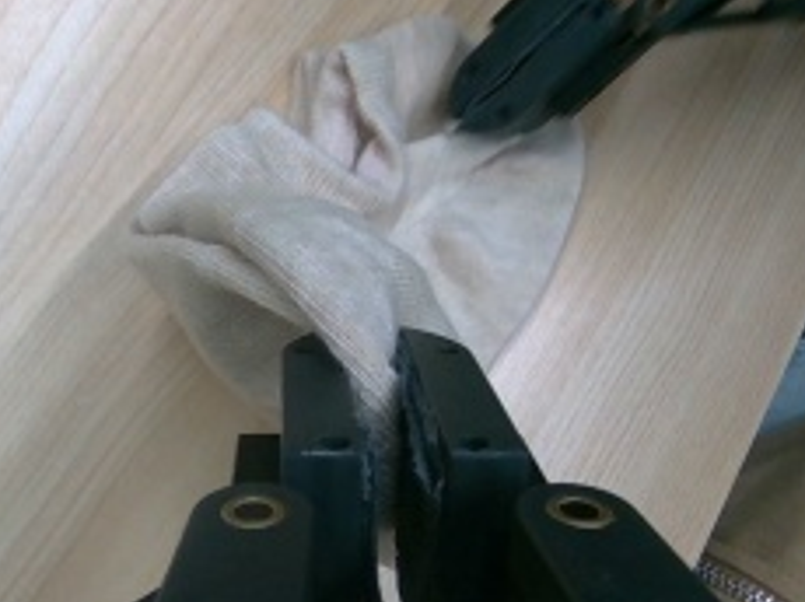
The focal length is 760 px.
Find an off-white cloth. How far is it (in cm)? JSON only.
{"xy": [295, 250], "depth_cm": 12.0}
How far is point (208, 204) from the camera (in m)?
0.149
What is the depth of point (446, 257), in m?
0.185
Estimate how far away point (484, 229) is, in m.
0.189
